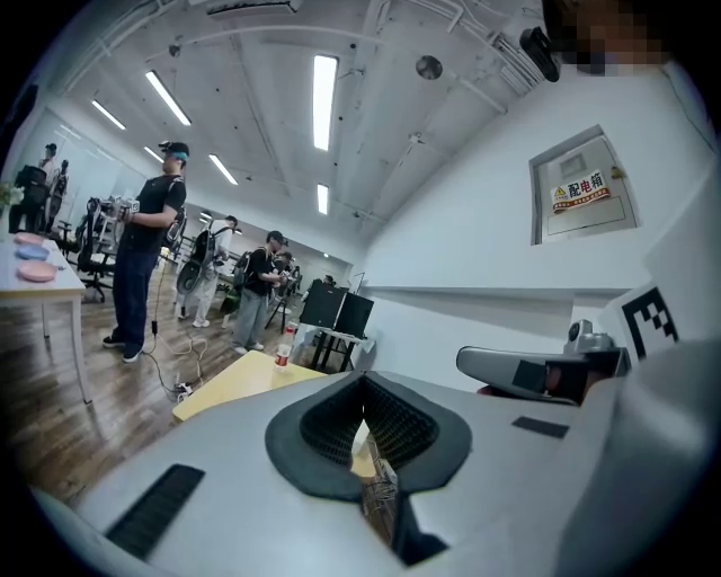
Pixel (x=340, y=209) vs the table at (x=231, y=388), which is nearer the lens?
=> the table at (x=231, y=388)
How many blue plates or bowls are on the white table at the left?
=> One
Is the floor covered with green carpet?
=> No
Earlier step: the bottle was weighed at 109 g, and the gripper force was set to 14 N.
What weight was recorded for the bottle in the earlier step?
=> The bottle was recorded as weighing 109 g.
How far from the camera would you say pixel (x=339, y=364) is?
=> 8.9 feet
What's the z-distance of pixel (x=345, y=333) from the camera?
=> 6.2 feet
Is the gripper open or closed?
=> Slightly open
